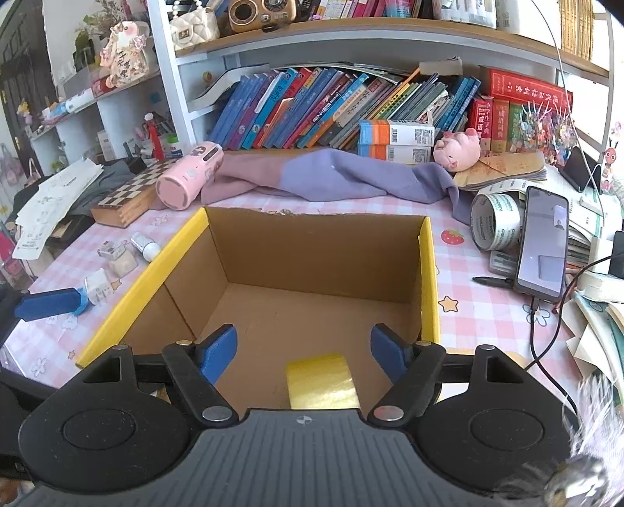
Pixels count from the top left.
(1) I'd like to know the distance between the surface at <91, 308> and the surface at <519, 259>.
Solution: Approx. 631 millimetres.
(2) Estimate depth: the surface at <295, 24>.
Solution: Approx. 406 millimetres.
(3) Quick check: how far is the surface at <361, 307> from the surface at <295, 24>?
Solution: Approx. 498 millimetres.
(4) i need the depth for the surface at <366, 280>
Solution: Approx. 316 millimetres.
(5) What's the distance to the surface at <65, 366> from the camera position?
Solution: Approx. 290 millimetres.
